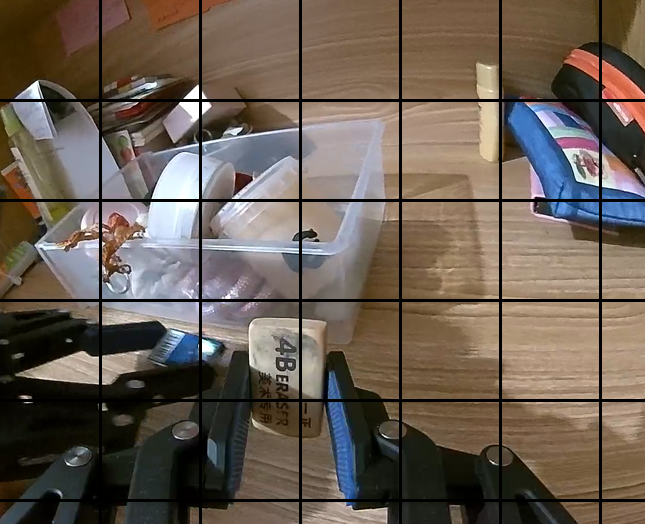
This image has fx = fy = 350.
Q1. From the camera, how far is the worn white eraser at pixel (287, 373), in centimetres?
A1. 10.9 centimeters

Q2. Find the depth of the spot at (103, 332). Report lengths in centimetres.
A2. 17.6 centimeters

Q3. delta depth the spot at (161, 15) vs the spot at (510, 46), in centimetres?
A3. 5.3 centimeters

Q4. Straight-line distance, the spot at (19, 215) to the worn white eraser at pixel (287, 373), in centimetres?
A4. 55.1 centimeters

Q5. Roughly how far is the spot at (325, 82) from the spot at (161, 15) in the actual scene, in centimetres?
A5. 23.4 centimeters

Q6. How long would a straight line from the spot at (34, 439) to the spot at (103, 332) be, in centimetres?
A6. 10.3 centimeters

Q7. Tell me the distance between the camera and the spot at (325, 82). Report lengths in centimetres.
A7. 37.0 centimeters

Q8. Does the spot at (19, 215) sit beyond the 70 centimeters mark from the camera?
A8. no

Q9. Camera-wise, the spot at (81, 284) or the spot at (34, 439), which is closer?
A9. the spot at (34, 439)

